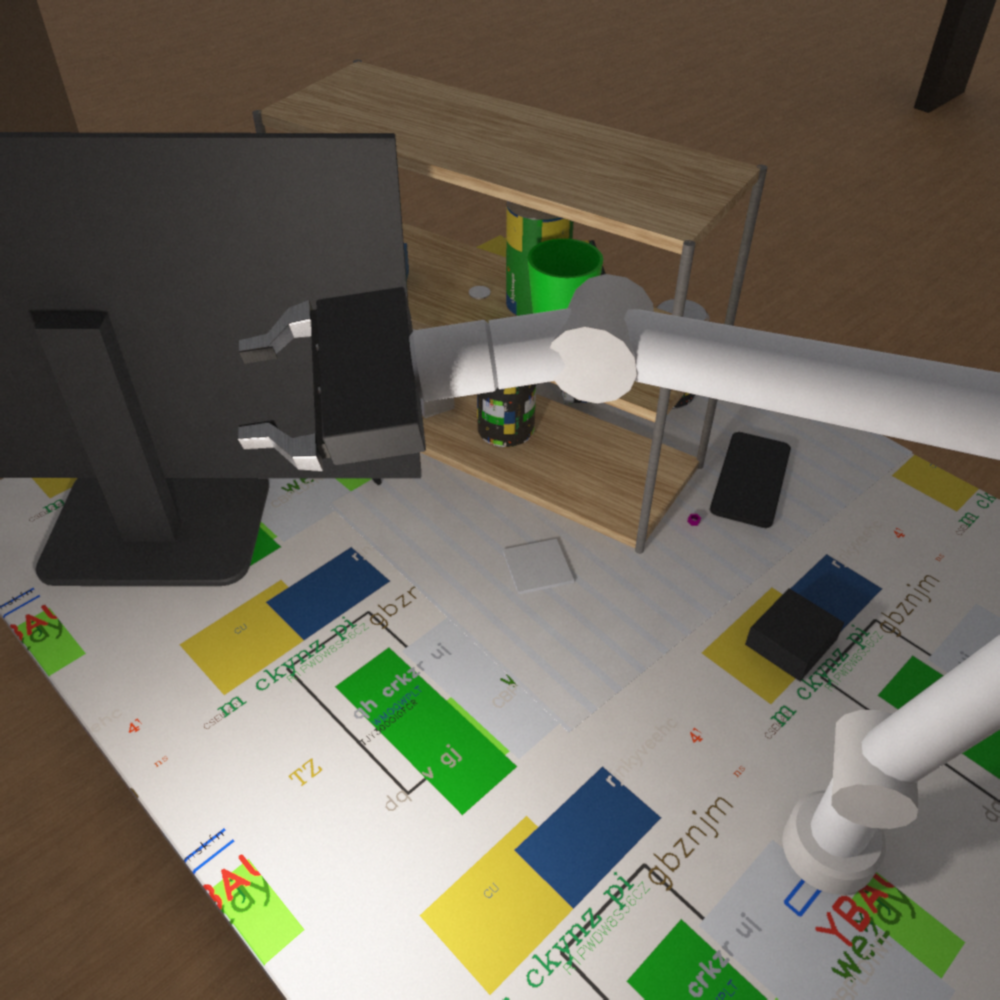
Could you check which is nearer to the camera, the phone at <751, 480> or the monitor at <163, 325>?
The monitor
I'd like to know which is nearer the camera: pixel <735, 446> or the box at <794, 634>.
The box at <794, 634>
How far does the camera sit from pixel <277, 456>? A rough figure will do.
Approx. 94 centimetres
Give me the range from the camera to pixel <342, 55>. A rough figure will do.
Approx. 373 centimetres
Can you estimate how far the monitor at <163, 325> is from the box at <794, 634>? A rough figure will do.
Approx. 64 centimetres
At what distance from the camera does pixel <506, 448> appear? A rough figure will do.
Approx. 110 centimetres
